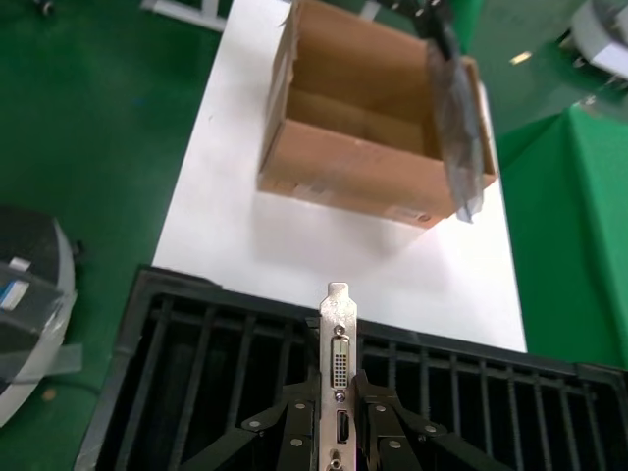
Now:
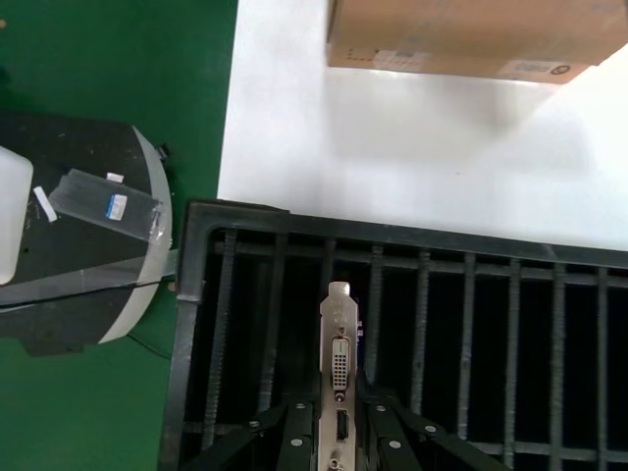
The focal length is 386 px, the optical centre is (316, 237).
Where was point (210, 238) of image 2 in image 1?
[151, 303]
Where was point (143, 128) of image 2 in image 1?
[59, 222]
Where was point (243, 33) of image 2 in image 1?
[192, 156]
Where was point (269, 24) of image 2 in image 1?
[214, 152]
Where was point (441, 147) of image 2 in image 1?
[340, 262]
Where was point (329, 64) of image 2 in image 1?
[258, 189]
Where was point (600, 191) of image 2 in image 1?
[456, 308]
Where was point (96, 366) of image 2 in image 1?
out of view
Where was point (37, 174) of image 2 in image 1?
out of view
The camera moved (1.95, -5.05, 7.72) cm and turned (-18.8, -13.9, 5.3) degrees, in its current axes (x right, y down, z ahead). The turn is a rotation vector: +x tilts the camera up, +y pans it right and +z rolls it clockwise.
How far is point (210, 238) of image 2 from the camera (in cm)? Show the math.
Same point in image 1: (151, 303)
Lens distortion: small
Corrected for the turn = (151, 303) rotated by (18.8, 13.9, -5.3) degrees = (255, 184)
Disparity in y = 184 - 238 = -54 px
Pixels from centre = 184 - 237 = -53 px
Depth = (focal length * move down - pixels from centre * move ahead) / disparity = (386 * (-5.05) - (-53) * 7.72) / (-54) = (-1949.3 - (-409.16)) / (-54) = -1540.14 / (-54) = 28.5 cm
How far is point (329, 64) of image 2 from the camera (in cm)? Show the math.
Same point in image 1: (258, 189)
Lens distortion: small
Corrected for the turn = (258, 189) rotated by (18.8, 13.9, -5.3) degrees = (341, 52)
Disparity in x = 341 - 329 = 12 px
Pixels from centre = 341 - 316 = 25 px
Depth = (focal length * move right - pixels from centre * move ahead) / disparity = (386 * 1.95 - 25 * 7.72) / 12 = (752.7 - 193) / 12 = 559.7 / 12 = 46.6 cm
